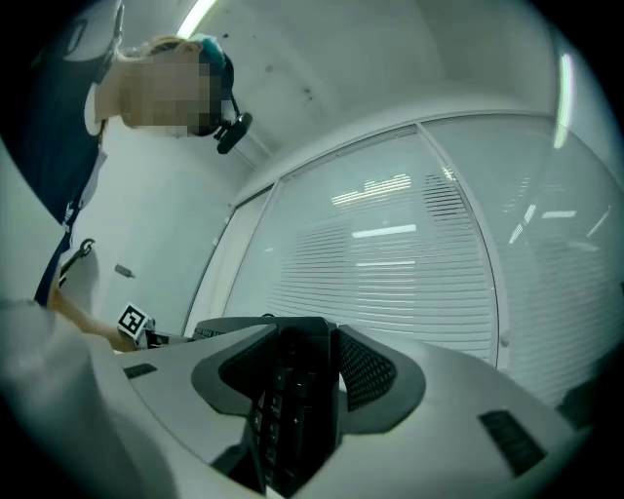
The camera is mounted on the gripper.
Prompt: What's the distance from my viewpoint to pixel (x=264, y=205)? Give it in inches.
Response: 46.5 in.

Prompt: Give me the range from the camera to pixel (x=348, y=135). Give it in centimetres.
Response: 96.4 cm.

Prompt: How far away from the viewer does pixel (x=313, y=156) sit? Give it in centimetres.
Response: 110.3 cm.

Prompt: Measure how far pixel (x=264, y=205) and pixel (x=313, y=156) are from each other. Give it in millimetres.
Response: 579 mm.

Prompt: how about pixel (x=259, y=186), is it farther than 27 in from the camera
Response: Yes.

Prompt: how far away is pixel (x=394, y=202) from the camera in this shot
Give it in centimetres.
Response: 53.8 cm.

